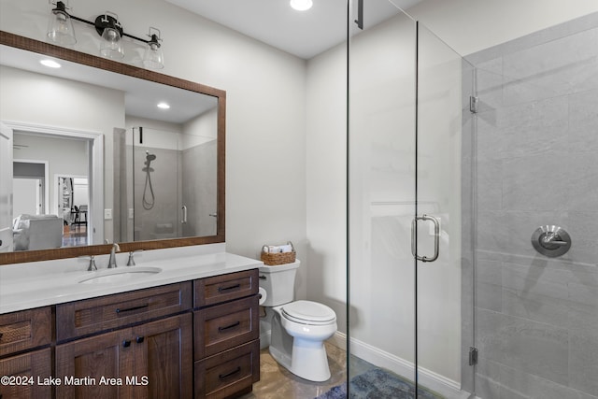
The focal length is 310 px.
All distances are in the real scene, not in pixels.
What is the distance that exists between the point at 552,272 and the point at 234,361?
172 centimetres

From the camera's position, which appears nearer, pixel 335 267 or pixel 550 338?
pixel 550 338

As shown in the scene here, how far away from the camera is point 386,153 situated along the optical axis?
1.39 metres

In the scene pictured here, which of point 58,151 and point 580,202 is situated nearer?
point 580,202

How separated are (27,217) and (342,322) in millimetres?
2282

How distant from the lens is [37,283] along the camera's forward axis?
57.7 inches

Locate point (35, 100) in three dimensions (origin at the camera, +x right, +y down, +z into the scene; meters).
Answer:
(-1.39, -0.52, 1.63)

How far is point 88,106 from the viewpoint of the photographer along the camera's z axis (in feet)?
5.88

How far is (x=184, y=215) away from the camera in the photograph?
7.13 feet

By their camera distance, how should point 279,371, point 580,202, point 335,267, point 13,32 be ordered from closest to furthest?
1. point 580,202
2. point 13,32
3. point 279,371
4. point 335,267

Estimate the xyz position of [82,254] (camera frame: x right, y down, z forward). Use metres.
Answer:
(-1.23, 0.31, 1.76)

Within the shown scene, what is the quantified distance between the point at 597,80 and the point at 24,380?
8.55 feet

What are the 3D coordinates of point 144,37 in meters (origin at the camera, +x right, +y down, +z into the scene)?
(-0.99, -1.04, 1.99)

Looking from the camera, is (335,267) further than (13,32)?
Yes

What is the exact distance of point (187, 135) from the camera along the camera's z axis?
2205 millimetres

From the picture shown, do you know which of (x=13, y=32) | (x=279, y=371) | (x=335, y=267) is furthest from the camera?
(x=335, y=267)

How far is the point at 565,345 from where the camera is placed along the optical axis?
1.39 meters

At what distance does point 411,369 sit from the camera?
1.45m

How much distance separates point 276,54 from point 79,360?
252 centimetres

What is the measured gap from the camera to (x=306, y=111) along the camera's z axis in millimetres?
2963

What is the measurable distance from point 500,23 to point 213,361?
244 centimetres

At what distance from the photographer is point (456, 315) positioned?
170 centimetres

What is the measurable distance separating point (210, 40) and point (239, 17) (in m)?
0.27
